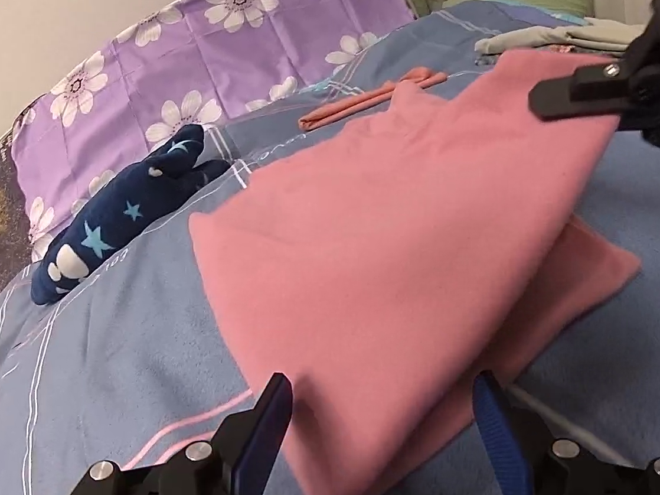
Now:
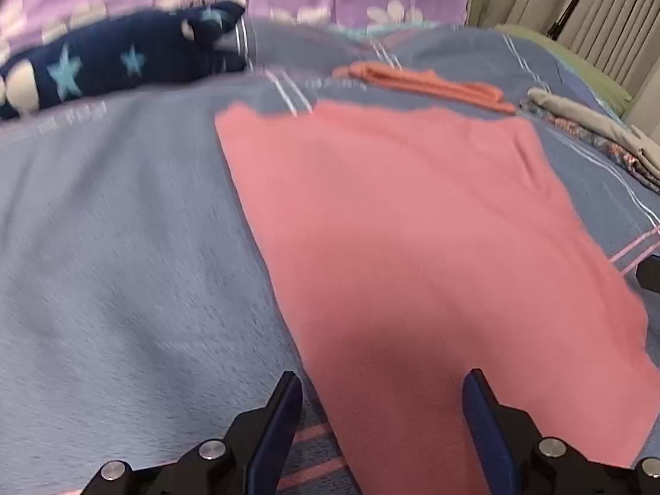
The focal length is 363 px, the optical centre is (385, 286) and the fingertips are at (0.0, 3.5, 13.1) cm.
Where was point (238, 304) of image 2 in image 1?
[208, 334]
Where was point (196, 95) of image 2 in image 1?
[183, 211]
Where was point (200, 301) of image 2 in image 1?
[191, 340]
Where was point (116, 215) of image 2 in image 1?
[141, 311]
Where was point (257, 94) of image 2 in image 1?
[221, 188]
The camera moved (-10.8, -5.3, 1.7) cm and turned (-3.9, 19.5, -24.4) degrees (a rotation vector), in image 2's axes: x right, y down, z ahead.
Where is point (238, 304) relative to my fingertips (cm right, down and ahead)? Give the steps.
In image 1: (208, 334)
Lens distortion: too large to triangulate
Depth by eye ≈ 13.3 cm
Right of the camera ≈ -5.7 cm
Down from the camera ≈ 0.7 cm
From the fingertips = (right, down, depth) − fingertips = (-5.7, 0.7, 13.3) − (0.0, 3.5, 13.1) = (-5.7, -2.8, 0.2) cm
Is that point where the fingertips would close? no
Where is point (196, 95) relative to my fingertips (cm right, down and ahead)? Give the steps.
In image 1: (183, 211)
Lens distortion: large, but it mostly cancels out here
Without the rotation = (183, 211) rotated by (3.9, -19.5, 24.4) degrees = (49, 25)
Parallax in x = 49 − 196 = -147 px
Pixels from centre = 49 − 385 = -336 px
Depth = (focal length × move right − pixels from centre × move ahead) / parallax = (363 × (-10.8) − (-336) × 1.7) / (-147) = (-3920.4 − (-571.2)) / (-147) = -3349.2 / (-147) = 22.8 cm
Right of the camera ≈ -14.9 cm
Down from the camera ≈ -15.0 cm
From the fingertips = (right, down, depth) − fingertips = (-14.9, -15.0, 22.8) − (0.0, 3.5, 13.1) = (-14.9, -18.5, 9.7) cm
Is that point where the fingertips would close? no
